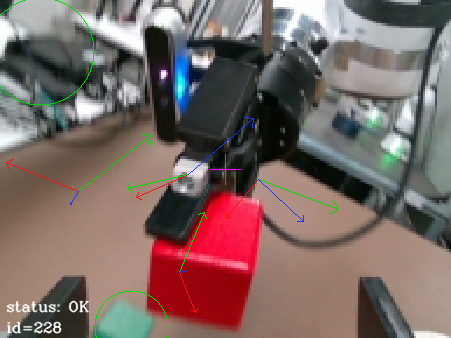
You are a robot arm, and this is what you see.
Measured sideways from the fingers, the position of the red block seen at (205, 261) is 18 millimetres to the left.
